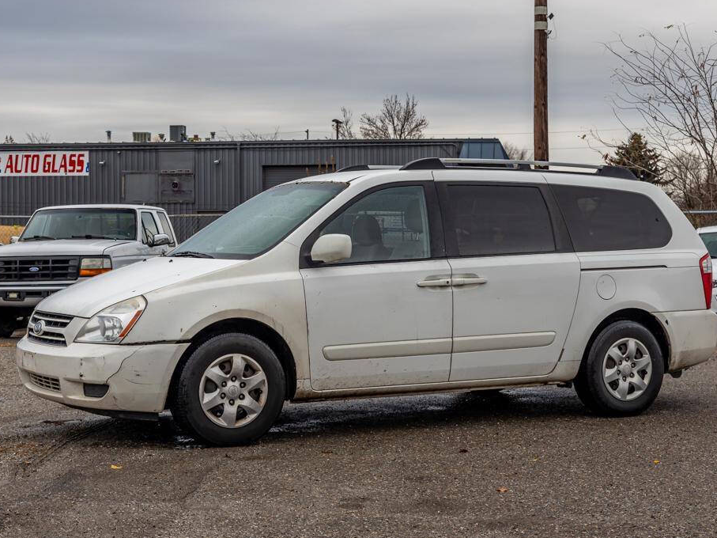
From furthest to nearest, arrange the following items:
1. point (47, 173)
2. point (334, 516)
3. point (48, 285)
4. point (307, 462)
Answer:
point (47, 173) > point (48, 285) > point (307, 462) > point (334, 516)

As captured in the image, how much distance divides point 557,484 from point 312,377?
6.02 feet

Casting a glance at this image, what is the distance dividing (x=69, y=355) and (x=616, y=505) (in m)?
3.38

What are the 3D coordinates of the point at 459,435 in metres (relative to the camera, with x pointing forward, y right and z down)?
(7.07, 0.68, 1.12)

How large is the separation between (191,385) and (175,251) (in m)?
1.51

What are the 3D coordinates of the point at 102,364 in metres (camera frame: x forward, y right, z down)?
(6.36, -1.55, 0.58)

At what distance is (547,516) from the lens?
5.03 meters

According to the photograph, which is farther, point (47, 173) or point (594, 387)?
point (47, 173)

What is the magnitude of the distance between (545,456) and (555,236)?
6.17 feet

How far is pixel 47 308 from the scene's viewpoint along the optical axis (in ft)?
22.6

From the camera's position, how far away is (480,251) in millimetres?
7346

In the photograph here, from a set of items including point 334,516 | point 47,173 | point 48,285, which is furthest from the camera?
point 47,173

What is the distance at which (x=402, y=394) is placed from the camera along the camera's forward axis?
7.08 metres

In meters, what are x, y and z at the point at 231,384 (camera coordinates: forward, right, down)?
(6.54, -0.79, 0.72)

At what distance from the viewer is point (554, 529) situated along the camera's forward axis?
4812 mm

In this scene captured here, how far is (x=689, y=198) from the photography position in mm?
24587

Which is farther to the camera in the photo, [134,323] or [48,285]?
[48,285]

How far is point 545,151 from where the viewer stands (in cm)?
2013

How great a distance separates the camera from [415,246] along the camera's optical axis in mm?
7167

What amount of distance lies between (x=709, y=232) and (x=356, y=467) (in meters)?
11.5

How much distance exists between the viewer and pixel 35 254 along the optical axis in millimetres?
13835

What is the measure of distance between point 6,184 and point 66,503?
130 ft
